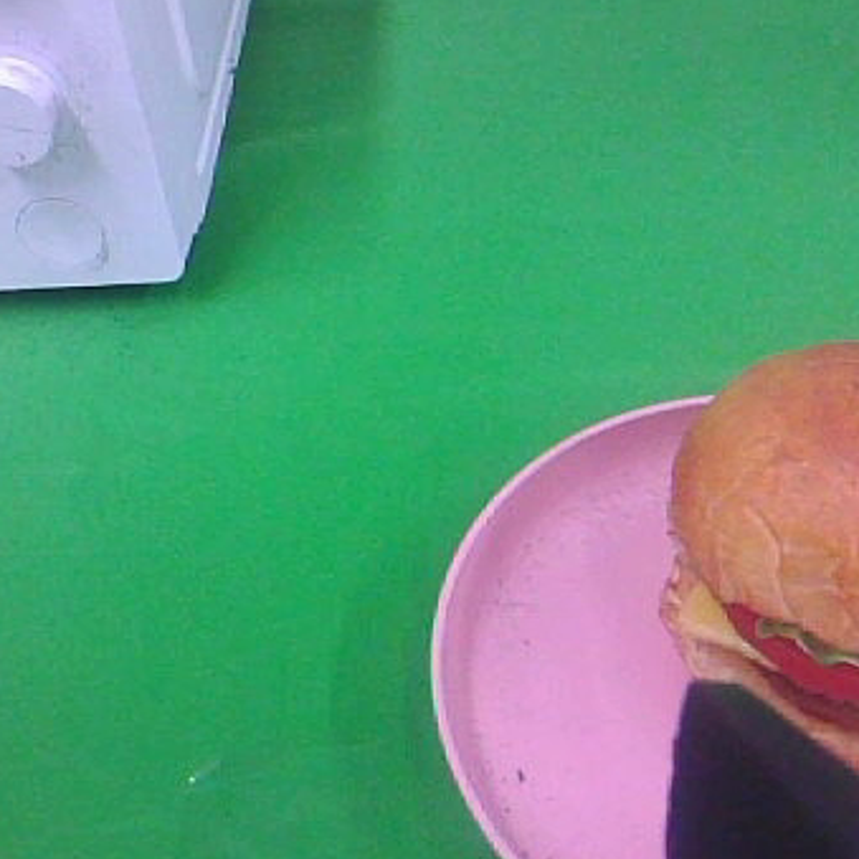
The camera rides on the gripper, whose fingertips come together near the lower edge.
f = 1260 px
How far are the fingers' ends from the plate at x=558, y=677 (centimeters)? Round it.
29 cm

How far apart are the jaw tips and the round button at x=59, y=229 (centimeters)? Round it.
42 cm

